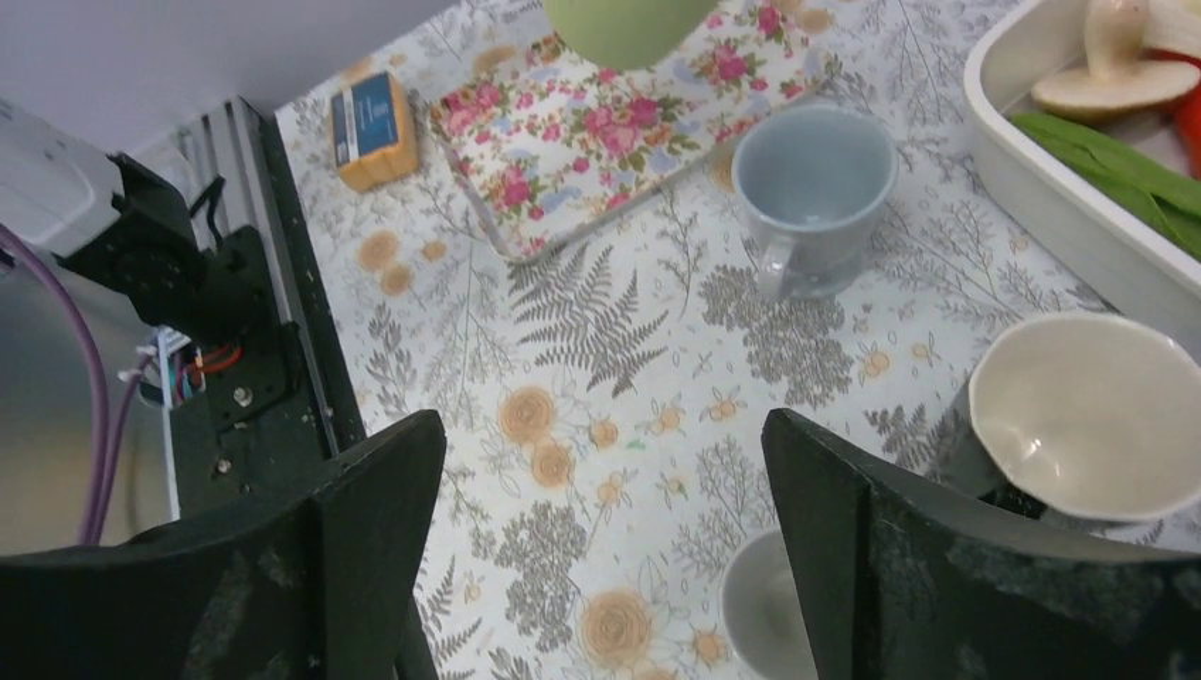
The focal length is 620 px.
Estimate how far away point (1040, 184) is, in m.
0.328
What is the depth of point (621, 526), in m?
0.371
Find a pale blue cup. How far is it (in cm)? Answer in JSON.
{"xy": [815, 169], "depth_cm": 36.7}
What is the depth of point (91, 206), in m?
0.369
